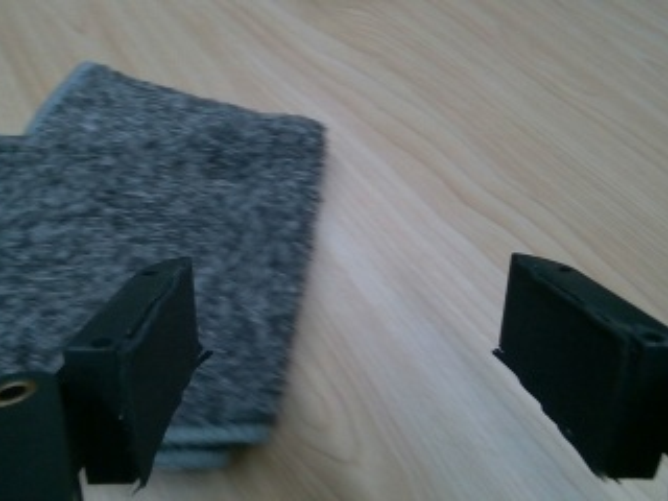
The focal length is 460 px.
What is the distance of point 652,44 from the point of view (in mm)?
310

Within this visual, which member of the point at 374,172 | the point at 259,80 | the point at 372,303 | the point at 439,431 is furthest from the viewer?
the point at 259,80

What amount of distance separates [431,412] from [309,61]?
196mm

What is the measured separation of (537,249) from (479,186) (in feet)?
0.130

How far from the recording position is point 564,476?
6.11 inches

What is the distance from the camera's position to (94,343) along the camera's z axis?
0.209ft

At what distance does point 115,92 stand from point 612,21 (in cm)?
32.5

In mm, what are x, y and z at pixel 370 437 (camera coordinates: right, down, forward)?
(12, 63, 153)

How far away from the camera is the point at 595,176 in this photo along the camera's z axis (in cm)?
23.5

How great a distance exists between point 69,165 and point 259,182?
0.078 m

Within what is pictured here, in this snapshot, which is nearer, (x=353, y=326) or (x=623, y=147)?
(x=353, y=326)

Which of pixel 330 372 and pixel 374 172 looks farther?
pixel 374 172

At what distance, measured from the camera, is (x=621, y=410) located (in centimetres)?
6.7

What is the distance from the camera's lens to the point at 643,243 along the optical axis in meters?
0.216

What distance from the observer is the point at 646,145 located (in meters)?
0.254

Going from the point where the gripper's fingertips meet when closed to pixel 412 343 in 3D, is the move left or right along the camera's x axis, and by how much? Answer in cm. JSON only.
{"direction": "right", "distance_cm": 2.7}

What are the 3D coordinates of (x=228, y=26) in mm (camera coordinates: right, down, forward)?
(-63, -134, 267)

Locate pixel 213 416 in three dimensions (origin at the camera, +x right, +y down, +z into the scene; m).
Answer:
(-0.038, 0.053, 0.143)

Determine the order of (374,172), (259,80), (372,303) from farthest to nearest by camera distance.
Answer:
(259,80) > (374,172) > (372,303)

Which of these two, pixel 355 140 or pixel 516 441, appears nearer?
pixel 516 441

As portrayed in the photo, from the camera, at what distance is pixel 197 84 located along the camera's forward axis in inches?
9.30

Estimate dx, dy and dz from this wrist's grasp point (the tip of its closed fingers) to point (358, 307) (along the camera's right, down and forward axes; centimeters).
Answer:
(0.6, 1.6, 6.6)

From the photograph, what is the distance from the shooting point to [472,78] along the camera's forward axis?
267mm

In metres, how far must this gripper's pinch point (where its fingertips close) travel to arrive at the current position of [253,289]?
0.067

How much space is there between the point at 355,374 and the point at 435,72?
187 mm

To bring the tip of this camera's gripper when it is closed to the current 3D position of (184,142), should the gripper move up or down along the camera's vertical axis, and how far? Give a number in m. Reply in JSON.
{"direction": "up", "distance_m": 0.052}

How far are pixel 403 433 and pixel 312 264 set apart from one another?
0.237 ft
